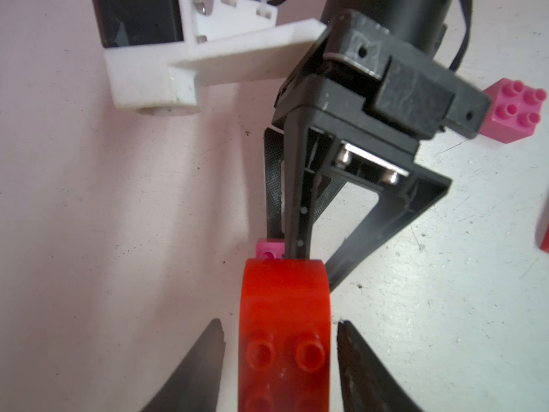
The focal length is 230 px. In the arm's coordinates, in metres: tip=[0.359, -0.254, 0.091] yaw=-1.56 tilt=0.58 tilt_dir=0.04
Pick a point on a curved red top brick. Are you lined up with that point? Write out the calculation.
Curved red top brick: at (284, 321)
Where the gripper would land: (277, 333)
Error right in the image ~ 0.002 m
Error up in the image ~ 0.012 m
Image right, in the arm's axes = (cos(yaw), sin(yaw)) = (cos(-1.56), sin(-1.56)) = (0.011, -1.000)
Image up, in the arm's axes = (-sin(yaw), cos(yaw)) = (1.000, 0.011)
Move = error right * image right + error up * image up = 0.002 * (0.011, -1.000) + 0.012 * (1.000, 0.011) = (0.012, -0.002) m
New position = tip + move = (0.359, -0.254) + (0.012, -0.002) = (0.371, -0.256) m
Length of the move = sqrt(0.012**2 + (-0.002)**2) = 0.012 m
Lined up (within 0.02 m)? 0.012 < 0.02, so yes
